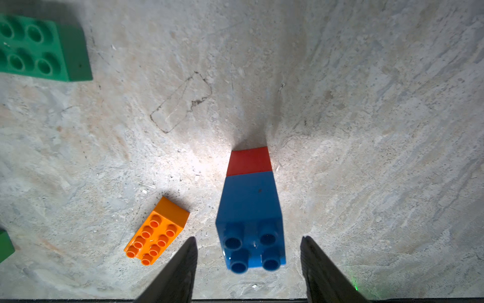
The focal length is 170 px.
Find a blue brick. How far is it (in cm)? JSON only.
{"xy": [249, 216], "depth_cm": 8.0}
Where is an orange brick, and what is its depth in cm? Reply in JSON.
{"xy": [163, 225], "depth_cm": 15.7}
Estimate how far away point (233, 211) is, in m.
0.083
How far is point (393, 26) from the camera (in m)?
0.115
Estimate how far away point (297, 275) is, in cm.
21.2
